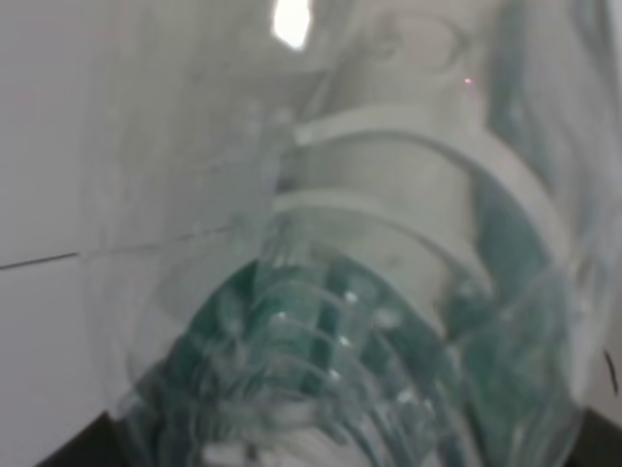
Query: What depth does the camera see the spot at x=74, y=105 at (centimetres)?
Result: 34.1cm
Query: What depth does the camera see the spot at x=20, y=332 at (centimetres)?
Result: 35.8cm
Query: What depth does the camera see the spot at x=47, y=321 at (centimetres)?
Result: 35.7cm
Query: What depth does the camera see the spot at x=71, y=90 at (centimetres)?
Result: 33.9cm
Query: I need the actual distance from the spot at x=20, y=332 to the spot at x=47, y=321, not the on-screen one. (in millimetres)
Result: 17mm
